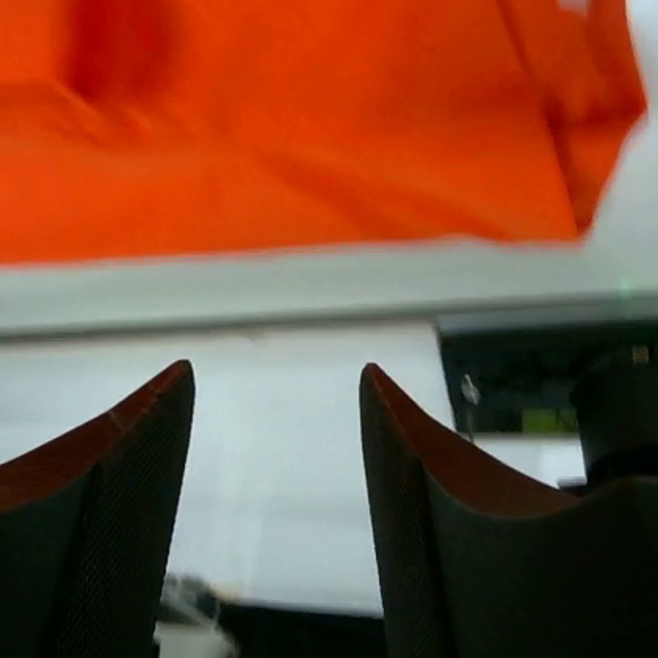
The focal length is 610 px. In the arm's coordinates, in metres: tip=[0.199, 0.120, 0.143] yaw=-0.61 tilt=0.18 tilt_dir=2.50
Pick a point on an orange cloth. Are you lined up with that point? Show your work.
Orange cloth: pixel (11, 93)
Spot straight below the gripper: (353, 88)
Offset right in the image ≈ -0.147 m
Offset up in the image ≈ -0.013 m
Image right, in the arm's axes = (cos(yaw), sin(yaw)) = (cos(-0.61), sin(-0.61)) = (0.820, -0.573)
Image up, in the arm's axes = (-sin(yaw), cos(yaw)) = (0.573, 0.820)
Move = offset right × image right + offset up × image up = -0.147 × (0.820, -0.573) + (-0.013) × (0.573, 0.820) = (-0.128, 0.074) m
Goal = tip + move = (0.199, 0.120) + (-0.128, 0.074) = (0.071, 0.194) m
Length of the move = √((-0.128)² + 0.074²) = 0.148 m
Lined up (within 0.02 m)? 0.148 ≥ 0.02, so no
